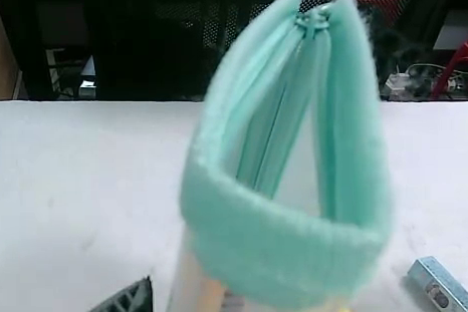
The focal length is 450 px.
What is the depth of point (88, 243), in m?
0.335
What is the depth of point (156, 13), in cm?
56.4
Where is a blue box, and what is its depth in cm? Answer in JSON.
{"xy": [451, 298], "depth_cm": 29.3}
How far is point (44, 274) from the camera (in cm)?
31.2
